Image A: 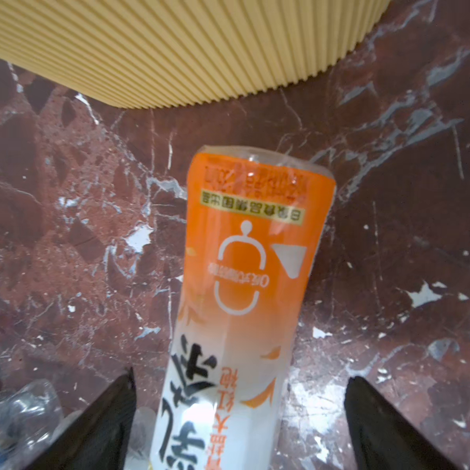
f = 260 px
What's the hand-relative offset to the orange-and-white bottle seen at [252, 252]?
7 mm to the right, 43 mm up and 16 mm forward in the hand's frame.

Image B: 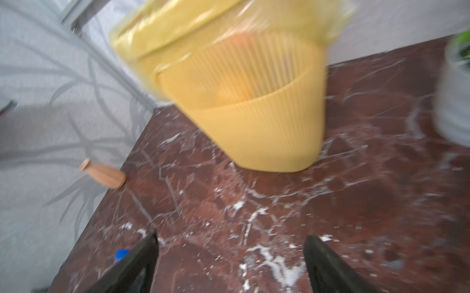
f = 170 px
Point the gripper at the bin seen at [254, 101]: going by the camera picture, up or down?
Up.

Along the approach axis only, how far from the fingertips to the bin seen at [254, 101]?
119 mm forward.

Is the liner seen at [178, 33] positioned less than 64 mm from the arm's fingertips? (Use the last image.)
No

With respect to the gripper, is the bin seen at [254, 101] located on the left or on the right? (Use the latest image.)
right

